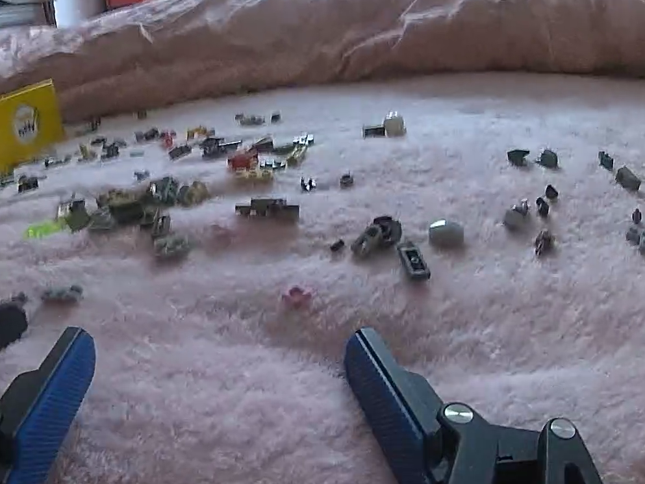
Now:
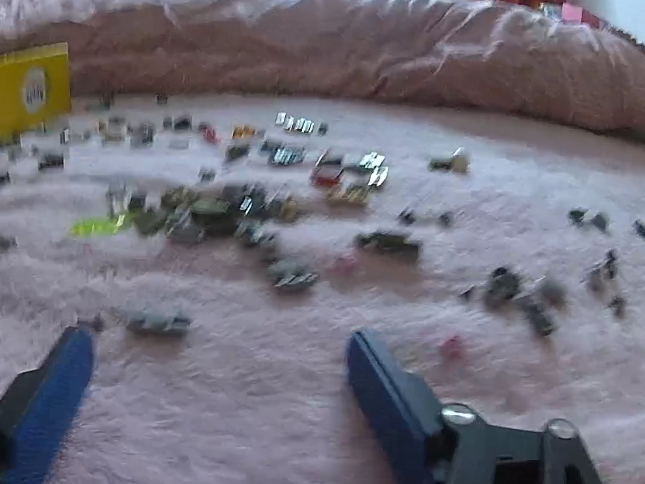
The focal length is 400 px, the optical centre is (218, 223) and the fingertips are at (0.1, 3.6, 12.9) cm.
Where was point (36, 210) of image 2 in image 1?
[7, 224]
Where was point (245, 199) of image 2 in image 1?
[158, 189]
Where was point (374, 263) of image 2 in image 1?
[254, 228]
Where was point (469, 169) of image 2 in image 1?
[407, 130]
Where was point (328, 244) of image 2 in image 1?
[216, 217]
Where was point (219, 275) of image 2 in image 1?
[119, 253]
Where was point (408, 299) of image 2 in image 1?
[274, 258]
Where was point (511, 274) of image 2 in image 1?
[397, 222]
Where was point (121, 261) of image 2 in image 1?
[51, 253]
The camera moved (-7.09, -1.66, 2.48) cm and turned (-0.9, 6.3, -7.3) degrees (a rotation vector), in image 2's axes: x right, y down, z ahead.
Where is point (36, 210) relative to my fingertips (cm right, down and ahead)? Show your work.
In image 1: (7, 224)
Lens distortion: too large to triangulate
Depth by eye ≈ 20.8 cm
Right of the camera ≈ -10.3 cm
Down from the camera ≈ -0.7 cm
From the fingertips = (right, down, depth) - fingertips = (-10.3, -0.7, 20.8) - (0.1, 3.6, 12.9) = (-10.4, -4.3, 7.9) cm
Between the fingers? no
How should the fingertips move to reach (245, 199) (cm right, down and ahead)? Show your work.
In image 1: (158, 189)
Lens distortion: small
With the camera's turn undone = (158, 189) rotated by (0.9, -6.3, 7.3) degrees = (117, 171)
Shift in x = 117 - 245 = -128 px
Pixels from centre = 117 - 218 = -101 px
Depth = (focal length × move right - pixels from centre × move ahead) / shift = (400 × (-7.09) - (-101) × 2.48) / (-128) = (-2836 - (-250.48)) / (-128) = -2585.52 / (-128) = 20.2 cm
Right of the camera = (x - centre x) × depth / focal length = (245 - 218) × 20.2 / 400 = 1.4 cm
Down from the camera = (y - centre y) × depth / focal length = (199 - 223) × 20.2 / 400 = -1.2 cm
From the fingertips = (right, down, depth) - fingertips = (1.4, -1.2, 20.2) - (0.1, 3.6, 12.9) = (1.3, -4.8, 7.3) cm
Between the fingers? no
